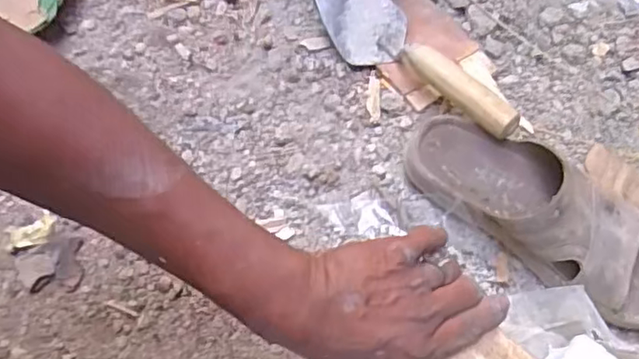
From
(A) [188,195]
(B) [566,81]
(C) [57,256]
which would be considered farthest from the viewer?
(B) [566,81]

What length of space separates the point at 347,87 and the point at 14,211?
1.155 feet

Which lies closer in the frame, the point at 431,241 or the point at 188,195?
the point at 188,195

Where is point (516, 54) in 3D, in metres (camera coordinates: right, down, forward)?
(0.221, -0.140, 0.655)

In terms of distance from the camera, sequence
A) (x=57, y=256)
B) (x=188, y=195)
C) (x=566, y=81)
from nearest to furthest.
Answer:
(x=188, y=195), (x=57, y=256), (x=566, y=81)

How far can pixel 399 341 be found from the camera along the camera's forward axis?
1.208 ft

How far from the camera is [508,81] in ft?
2.096

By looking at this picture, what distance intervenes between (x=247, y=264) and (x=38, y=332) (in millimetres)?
291

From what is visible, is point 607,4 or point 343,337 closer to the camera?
point 343,337

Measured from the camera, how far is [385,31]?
650 millimetres

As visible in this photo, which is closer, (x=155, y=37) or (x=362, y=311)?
(x=362, y=311)

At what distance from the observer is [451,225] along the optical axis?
1.874ft

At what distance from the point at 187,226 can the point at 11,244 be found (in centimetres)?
31.3

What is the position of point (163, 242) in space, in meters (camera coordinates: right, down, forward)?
(-0.087, 0.035, 0.343)

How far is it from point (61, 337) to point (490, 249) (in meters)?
0.396

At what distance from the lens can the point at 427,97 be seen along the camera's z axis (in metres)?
0.630

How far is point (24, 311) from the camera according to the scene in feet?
1.808

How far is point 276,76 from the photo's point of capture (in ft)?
2.162

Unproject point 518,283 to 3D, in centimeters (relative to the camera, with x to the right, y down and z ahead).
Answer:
(18.7, 9.8, 54.6)

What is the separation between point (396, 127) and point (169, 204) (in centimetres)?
33.2

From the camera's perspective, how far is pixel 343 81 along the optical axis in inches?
25.60

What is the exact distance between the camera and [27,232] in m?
0.579

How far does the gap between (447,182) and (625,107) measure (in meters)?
0.223
